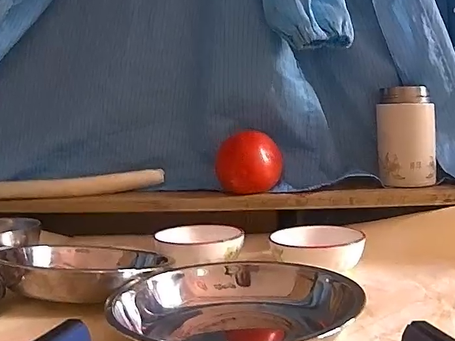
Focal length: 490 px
Which side of the pale rolling pin would I tap, left or right as seen in the image, to move it closer to the red tomato at [248, 164]? Return JSON.
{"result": "left"}
Dragging a cursor across the photo from the left edge to the right edge, which would it pass first, the red tomato at [248, 164] or the pale rolling pin? Return JSON.
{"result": "the pale rolling pin"}
